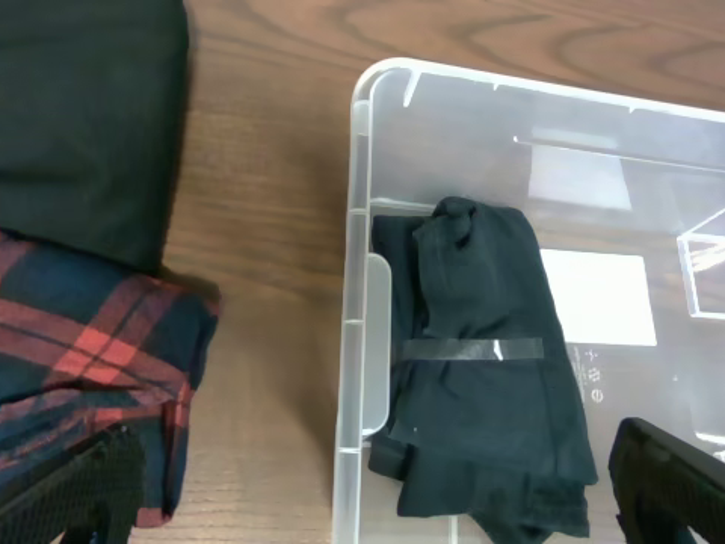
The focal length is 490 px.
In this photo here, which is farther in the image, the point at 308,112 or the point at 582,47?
the point at 582,47

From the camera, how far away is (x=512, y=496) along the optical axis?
29.0 centimetres

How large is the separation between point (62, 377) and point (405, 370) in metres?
0.18

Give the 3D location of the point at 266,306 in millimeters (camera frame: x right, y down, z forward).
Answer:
(-65, 23, 334)

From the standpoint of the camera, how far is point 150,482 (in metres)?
0.26

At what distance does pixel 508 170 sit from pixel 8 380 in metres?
0.31

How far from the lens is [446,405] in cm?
28.7

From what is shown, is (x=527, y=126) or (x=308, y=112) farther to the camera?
(x=308, y=112)

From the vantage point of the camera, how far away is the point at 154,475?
26.6 cm

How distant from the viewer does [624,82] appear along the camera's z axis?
45.2 cm

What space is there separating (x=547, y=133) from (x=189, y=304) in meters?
0.23

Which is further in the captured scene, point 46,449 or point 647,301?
point 647,301

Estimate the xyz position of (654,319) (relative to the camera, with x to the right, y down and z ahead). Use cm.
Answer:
(22.8, 3.7, 37.7)

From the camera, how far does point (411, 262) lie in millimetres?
318

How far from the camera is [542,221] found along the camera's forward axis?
15.13 inches

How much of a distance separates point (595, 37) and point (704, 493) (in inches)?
19.71

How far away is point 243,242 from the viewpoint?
0.34 meters
